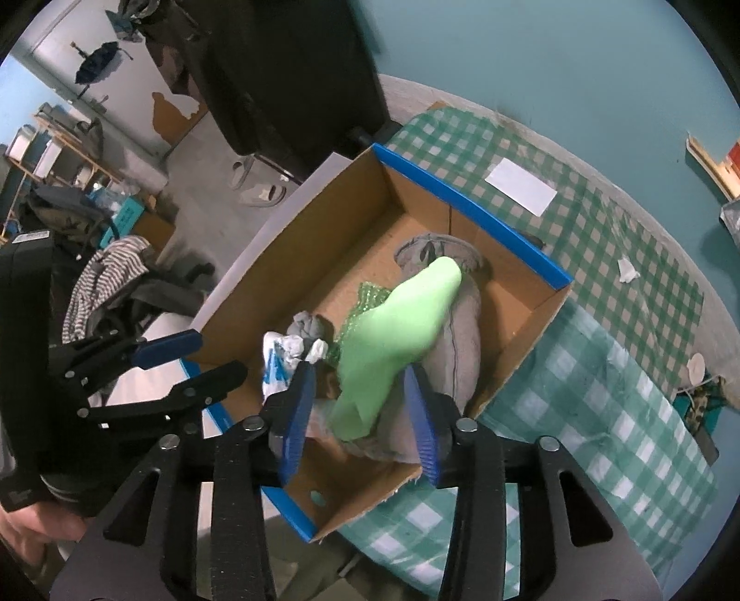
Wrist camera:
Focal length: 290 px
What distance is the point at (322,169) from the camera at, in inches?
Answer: 16 in
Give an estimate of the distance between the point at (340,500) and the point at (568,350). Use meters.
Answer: 0.31 m
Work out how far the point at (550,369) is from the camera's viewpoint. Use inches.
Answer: 10 in
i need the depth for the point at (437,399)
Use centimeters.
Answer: 9 cm
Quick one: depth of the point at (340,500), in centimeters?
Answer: 26 cm
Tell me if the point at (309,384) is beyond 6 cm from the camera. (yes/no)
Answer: Yes
